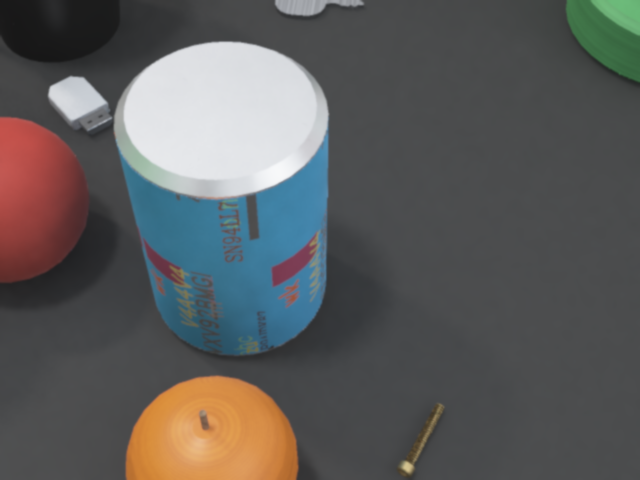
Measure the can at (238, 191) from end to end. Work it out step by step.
Real size: about 12.5 cm
Endpoints: (202, 44), (276, 346)
Apparent size = sqrt((276 - 202)^2 + (346 - 44)^2) = 311 px
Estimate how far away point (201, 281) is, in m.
0.346
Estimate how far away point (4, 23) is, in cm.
47.8
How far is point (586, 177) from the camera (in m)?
0.451
